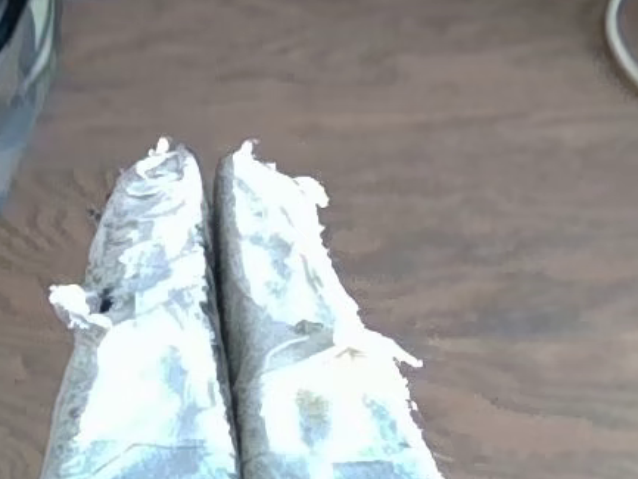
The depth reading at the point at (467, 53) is 0.73 m.
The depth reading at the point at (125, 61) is 0.69 m.
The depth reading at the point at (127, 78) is 0.69 m.
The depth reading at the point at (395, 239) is 0.69 m.
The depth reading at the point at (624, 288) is 0.70 m.
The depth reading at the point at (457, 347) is 0.67 m.
